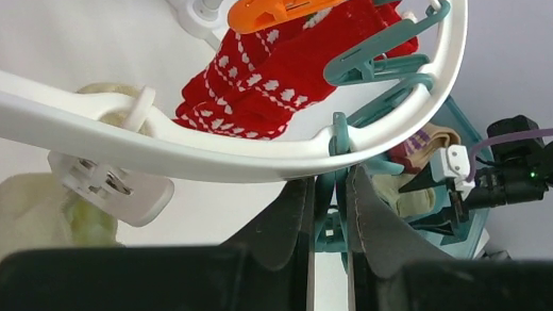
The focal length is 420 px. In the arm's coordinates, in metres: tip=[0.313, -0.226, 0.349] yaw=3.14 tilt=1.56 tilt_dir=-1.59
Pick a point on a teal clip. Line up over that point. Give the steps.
Teal clip: at (379, 71)
Going straight down, the gripper lands at: (331, 174)
Offset right in the image: about 0.028 m
Offset up in the image: about 0.069 m
Image right, in the arm's axes = (cos(yaw), sin(yaw)) = (cos(3.14), sin(3.14)) = (-1.000, 0.002)
Image up, in the arm's axes = (-sin(yaw), cos(yaw)) = (-0.002, -1.000)
Move = offset right * image right + offset up * image up = 0.028 * (-1.000, 0.002) + 0.069 * (-0.002, -1.000) = (-0.028, -0.069) m
New position = tip + move = (0.313, -0.226) + (-0.028, -0.069) = (0.285, -0.295) m
Length of the move = sqrt((-0.028)^2 + (-0.069)^2) = 0.074 m
Lined up before moving (within 0.02 m)? 0.074 >= 0.02, so no
